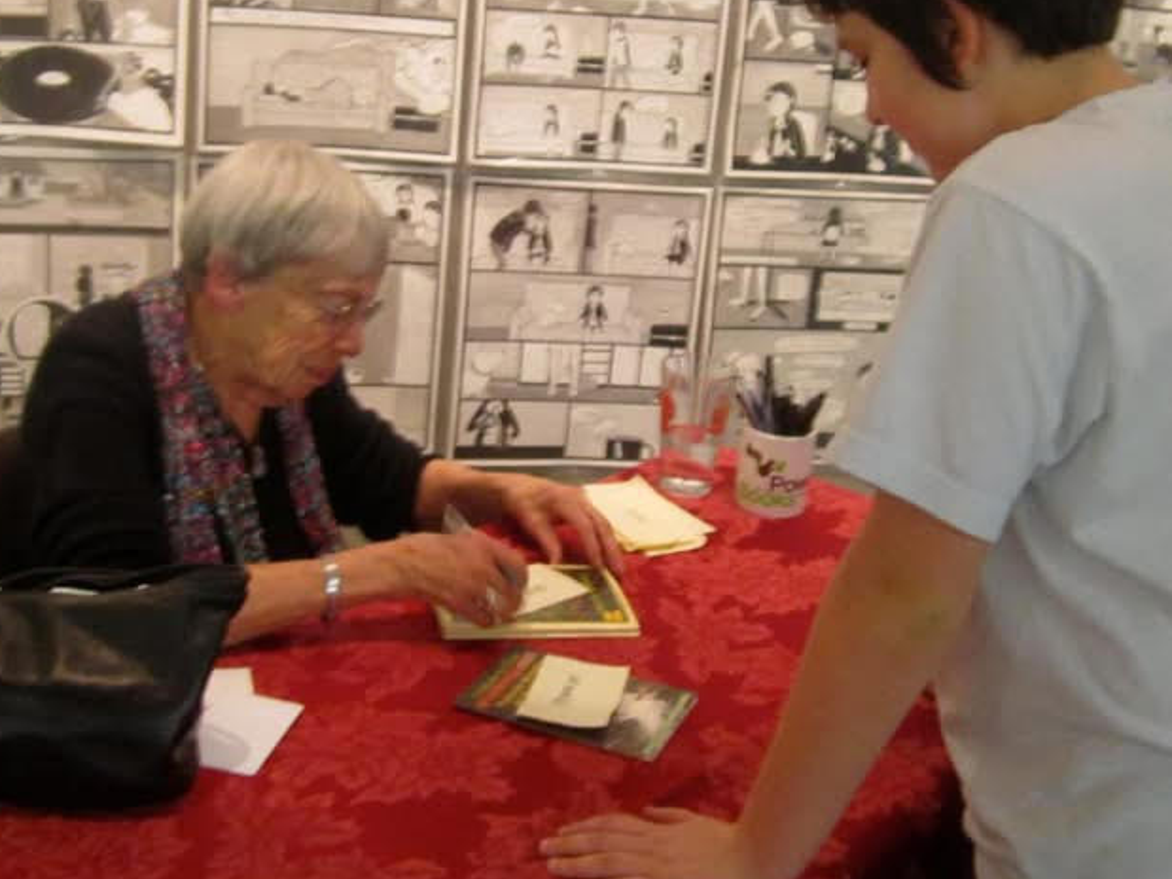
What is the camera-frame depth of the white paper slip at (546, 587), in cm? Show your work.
Edges: (514, 616), (587, 589)
Actual size parallel to the image plane ≈ 8.3 cm
Size in pixels = √((587 − 514)² + (616 − 589)²) = 78 px
Focal length ≈ 1430 px
Depth = focal length × actual size / size in pixels = 1430 × 8.3 / 78 = 152.2 cm
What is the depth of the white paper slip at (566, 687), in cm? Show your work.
Edges: (528, 686), (622, 702)
Actual size parallel to the image plane ≈ 8.6 cm
Size in pixels = √((622 − 528)² + (702 − 686)²) = 95 px
Depth = focal length × actual size / size in pixels = 1430 × 8.6 / 95 = 129.5 cm
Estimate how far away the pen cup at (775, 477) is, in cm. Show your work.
Edges: (770, 433), (770, 519)
Actual size parallel to the image plane ≈ 10.7 cm
Size in pixels = 519 − 433 = 86 px
Depth = focal length × actual size / size in pixels = 1430 × 10.7 / 86 = 177.9 cm
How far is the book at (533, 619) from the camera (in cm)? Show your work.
Edges: (435, 612), (634, 608)
Actual size parallel to the image plane ≈ 20.5 cm
Size in pixels = √((634 − 435)² + (612 − 608)²) = 199 px
Depth = focal length × actual size / size in pixels = 1430 × 20.5 / 199 = 147.3 cm
